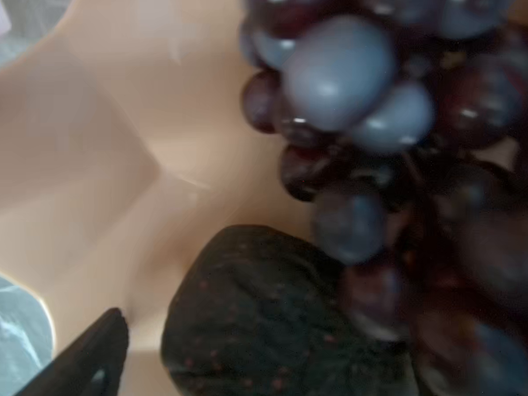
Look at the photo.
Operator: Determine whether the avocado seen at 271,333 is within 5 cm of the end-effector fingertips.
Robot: yep
